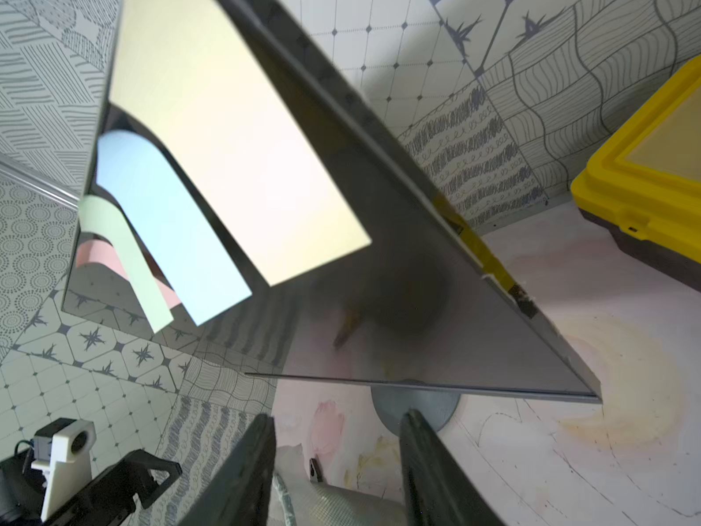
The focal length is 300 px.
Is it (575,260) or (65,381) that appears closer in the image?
(575,260)

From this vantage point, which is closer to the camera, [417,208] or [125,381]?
[417,208]

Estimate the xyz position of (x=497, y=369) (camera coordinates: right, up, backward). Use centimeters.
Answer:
(11.5, -7.8, -24.3)

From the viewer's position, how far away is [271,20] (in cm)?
6.7

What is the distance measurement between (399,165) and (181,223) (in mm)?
86

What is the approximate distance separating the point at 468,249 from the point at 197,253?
111mm

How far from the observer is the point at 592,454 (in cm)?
37.1

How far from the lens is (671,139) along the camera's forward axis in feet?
0.944

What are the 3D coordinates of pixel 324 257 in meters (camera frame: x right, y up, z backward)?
(-0.009, 0.002, -0.092)

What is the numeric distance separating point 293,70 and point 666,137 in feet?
1.258

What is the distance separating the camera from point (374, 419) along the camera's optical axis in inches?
23.89

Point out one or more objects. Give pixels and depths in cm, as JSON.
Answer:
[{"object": "yellow sticky note", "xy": [234, 158], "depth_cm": 8.5}]

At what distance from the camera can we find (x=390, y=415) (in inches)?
22.79

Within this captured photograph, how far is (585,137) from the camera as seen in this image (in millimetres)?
456

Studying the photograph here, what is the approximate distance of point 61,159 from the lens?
2.009 ft

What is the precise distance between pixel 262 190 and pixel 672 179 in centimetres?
36.6

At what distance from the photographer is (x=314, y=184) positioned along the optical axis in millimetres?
79

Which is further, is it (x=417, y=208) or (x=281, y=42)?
(x=417, y=208)
